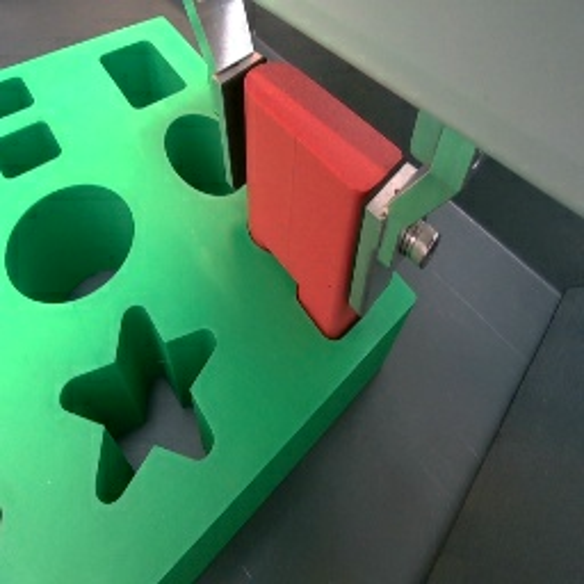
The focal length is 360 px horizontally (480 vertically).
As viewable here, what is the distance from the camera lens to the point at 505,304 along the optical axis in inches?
9.00

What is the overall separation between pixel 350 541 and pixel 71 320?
0.455 ft

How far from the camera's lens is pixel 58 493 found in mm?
114

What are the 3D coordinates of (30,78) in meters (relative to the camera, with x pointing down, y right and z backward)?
(-0.093, -0.148, -0.205)

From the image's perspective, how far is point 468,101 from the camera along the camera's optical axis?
0.067 meters

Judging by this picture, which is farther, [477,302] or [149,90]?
[149,90]

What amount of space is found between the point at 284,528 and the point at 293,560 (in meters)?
0.010

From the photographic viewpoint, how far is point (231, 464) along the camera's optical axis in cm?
12.3

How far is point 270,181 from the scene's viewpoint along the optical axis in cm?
14.2

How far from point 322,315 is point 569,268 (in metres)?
0.185

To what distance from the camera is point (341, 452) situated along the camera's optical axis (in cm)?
17.8

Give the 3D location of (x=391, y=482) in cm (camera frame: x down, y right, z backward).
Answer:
(7.0, 5.2, -17.3)

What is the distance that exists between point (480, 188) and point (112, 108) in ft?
0.792

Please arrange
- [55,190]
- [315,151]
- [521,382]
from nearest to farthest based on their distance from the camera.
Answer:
[315,151] < [55,190] < [521,382]

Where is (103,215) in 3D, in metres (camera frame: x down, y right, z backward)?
(-0.030, -0.095, -0.186)

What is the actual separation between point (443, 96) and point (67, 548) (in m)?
0.137

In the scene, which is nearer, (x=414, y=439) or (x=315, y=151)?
(x=315, y=151)

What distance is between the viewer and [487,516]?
160mm

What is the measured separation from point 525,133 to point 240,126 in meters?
0.110

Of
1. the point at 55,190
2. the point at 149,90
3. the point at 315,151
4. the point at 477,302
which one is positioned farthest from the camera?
the point at 149,90

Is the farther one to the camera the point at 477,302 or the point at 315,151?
the point at 477,302

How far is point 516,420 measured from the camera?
0.187 meters

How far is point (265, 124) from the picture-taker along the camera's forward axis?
0.131 m
